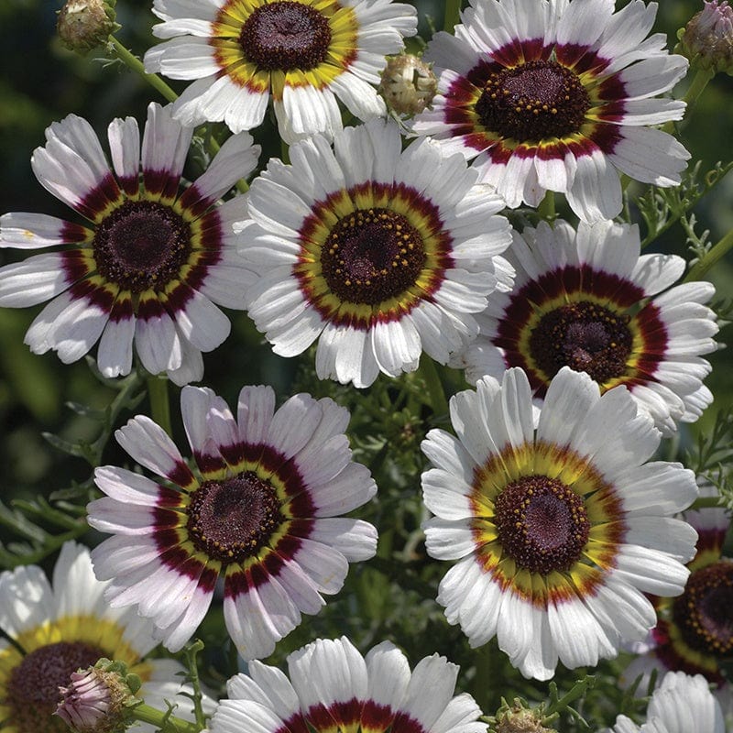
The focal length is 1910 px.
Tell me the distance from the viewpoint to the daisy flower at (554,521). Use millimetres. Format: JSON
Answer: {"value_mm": 396}
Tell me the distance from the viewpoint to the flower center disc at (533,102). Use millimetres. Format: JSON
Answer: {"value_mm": 409}
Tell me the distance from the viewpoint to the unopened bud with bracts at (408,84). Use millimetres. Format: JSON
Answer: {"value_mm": 382}
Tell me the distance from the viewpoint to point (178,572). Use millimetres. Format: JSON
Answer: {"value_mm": 394}
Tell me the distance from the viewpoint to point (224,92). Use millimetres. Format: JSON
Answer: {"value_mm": 394}
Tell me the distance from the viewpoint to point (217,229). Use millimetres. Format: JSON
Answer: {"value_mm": 411}
